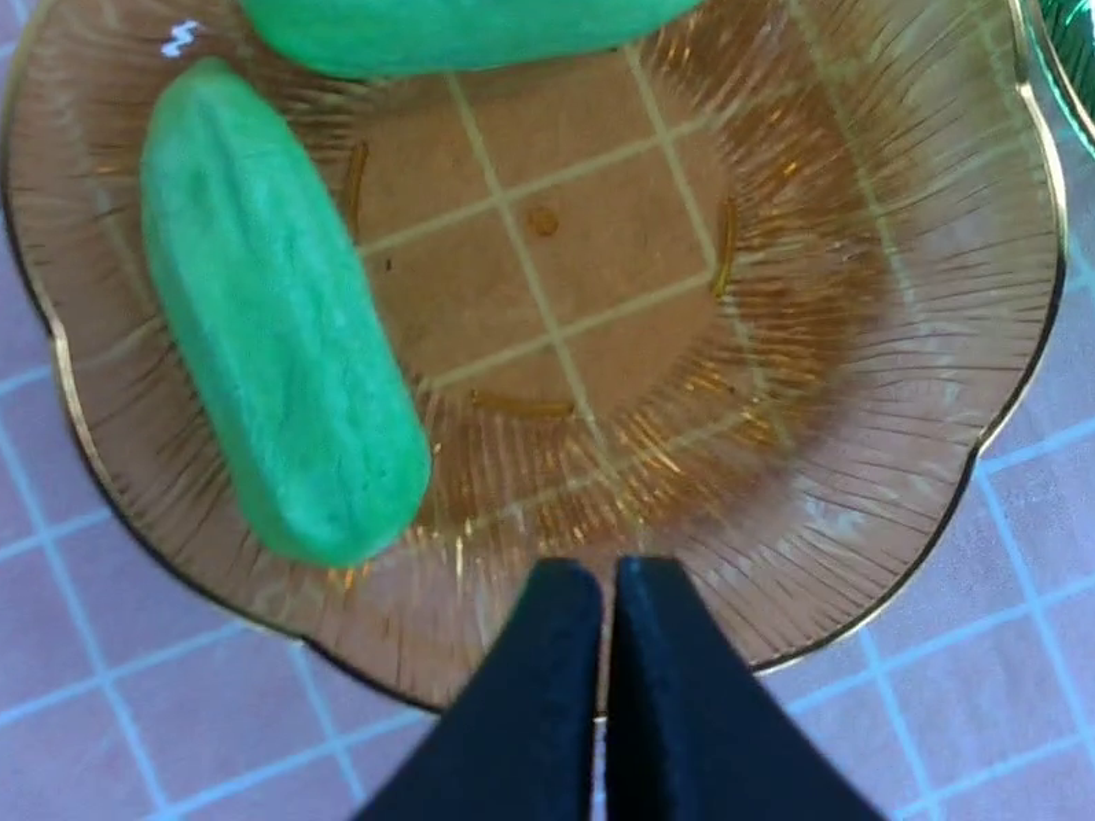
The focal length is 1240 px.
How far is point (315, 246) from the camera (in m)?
0.27
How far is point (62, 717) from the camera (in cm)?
31.3
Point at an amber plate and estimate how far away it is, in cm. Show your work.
Position in the image: (710, 228)
Edge pixels: (24, 269), (1062, 269)
Apparent size = 1062 − 24 = 1038 px
Actual size ≈ 24.6 cm
Depth = focal length × actual size ÷ apparent size = 1240 × 24.6 ÷ 1038 = 29.4 cm
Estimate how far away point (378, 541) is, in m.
0.28
